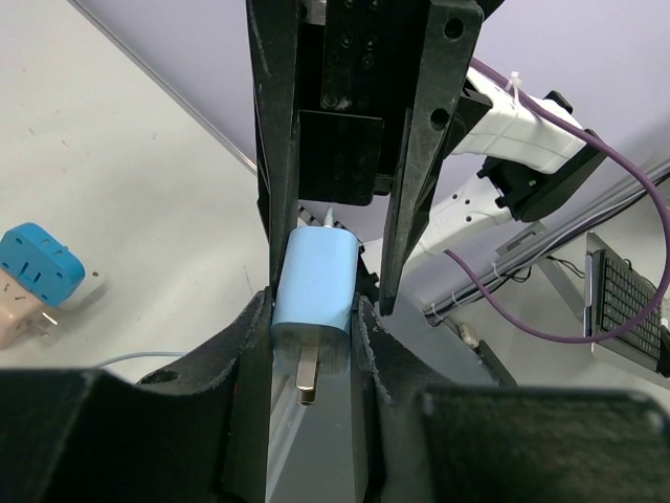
How far apart sideways are the gripper tips and the plug at (43,266), and in what direction?
Estimate: 23.2 cm left.

At what distance from the camera does the plug at (43,266) appear?
Somewhere near 33.1 cm.

